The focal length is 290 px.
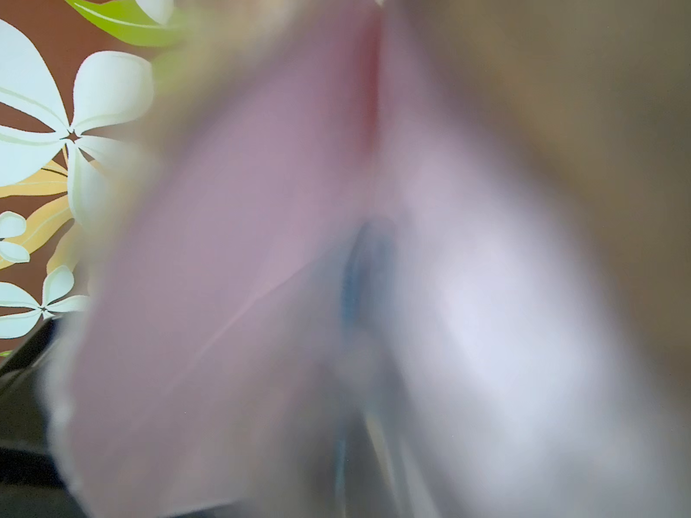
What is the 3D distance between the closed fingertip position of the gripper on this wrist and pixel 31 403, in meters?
0.089

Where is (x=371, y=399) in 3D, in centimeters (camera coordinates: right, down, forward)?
(1.4, 7.0, 15.6)

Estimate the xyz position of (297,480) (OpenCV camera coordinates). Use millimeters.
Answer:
(-11, 46, 65)

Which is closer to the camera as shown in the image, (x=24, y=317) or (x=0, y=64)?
(x=0, y=64)

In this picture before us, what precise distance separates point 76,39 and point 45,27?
0.086 ft

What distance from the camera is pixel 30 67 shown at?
1.051 feet

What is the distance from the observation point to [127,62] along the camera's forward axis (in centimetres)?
36.0

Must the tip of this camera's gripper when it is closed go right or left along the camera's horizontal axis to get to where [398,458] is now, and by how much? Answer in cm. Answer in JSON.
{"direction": "right", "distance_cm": 2.7}

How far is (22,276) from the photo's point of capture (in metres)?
0.420

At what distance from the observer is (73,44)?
328mm

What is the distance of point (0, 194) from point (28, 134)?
8.7 centimetres

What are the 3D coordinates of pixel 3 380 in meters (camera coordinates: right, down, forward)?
(-0.110, 0.036, 0.090)

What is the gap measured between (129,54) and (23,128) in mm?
153

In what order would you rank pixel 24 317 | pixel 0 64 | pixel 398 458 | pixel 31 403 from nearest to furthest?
pixel 31 403 → pixel 398 458 → pixel 0 64 → pixel 24 317

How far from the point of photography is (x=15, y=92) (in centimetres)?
32.4

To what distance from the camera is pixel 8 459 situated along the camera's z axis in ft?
0.230

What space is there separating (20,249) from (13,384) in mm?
485

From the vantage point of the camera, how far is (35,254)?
16.34 inches

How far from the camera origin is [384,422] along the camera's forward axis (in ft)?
0.481

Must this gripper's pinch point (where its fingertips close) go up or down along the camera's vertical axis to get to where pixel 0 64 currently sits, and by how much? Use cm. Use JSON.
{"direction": "up", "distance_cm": 25.1}

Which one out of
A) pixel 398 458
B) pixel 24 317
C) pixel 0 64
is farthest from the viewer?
pixel 24 317

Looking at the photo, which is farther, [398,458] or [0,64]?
[0,64]

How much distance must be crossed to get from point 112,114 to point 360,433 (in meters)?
0.476

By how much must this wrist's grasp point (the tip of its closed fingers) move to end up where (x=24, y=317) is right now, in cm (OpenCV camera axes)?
(-51.2, 3.6, 35.3)

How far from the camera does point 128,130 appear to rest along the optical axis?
1.297ft

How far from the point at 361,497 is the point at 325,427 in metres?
0.081

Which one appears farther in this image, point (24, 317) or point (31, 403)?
point (24, 317)
